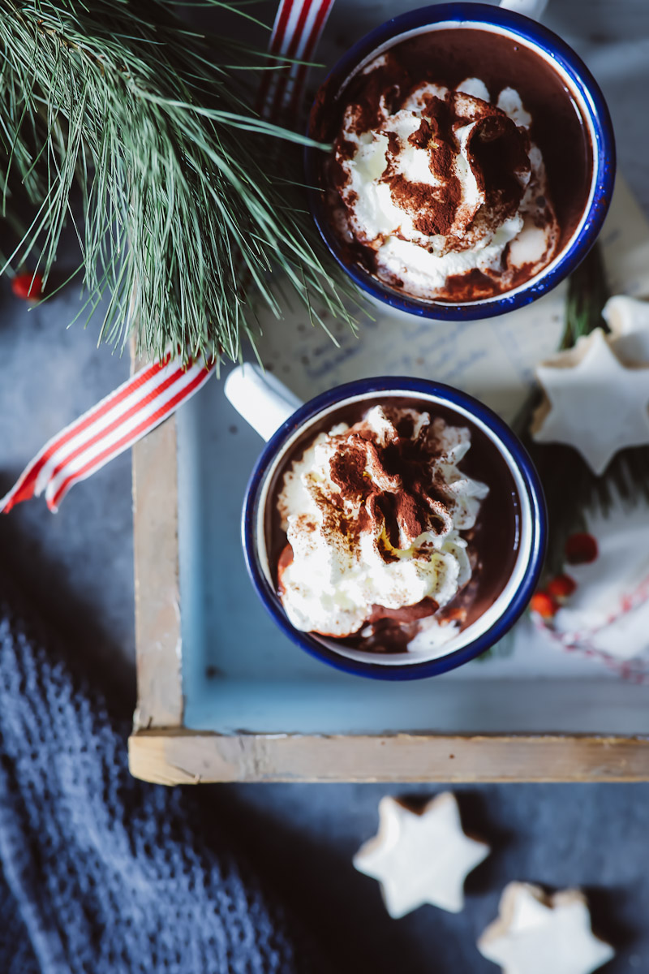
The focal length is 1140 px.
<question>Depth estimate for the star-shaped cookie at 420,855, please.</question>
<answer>Roughly 409 millimetres.</answer>
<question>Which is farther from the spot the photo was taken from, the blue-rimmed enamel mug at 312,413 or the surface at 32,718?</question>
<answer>The surface at 32,718, I'd say.</answer>
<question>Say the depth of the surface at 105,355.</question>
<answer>It's 408 millimetres away.</answer>
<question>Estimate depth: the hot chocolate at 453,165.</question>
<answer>Maybe 304 millimetres.</answer>
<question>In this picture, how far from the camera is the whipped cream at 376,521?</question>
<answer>Maybe 305 millimetres.</answer>
